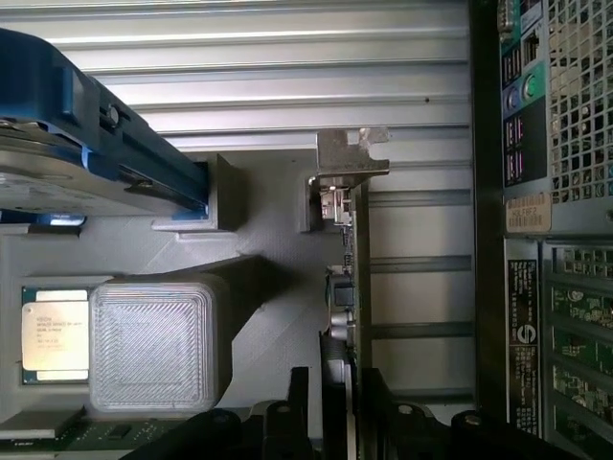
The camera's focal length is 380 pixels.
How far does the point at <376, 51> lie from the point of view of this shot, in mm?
229 millimeters
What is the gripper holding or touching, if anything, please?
The dark gripper at the bottom appears to be holding an upright circuit card.
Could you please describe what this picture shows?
A robot's camera looks down at computer parts, including a processor and a circuit card with a metal bracket, set in a grey fixture on a ridged metal surface beside a computer chassis.
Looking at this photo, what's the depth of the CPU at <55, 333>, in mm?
204 millimeters
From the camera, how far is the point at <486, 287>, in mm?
206 millimeters
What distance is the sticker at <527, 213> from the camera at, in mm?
183 millimeters
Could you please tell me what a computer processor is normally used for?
It is used to carry out a computer's instructions and calculations.
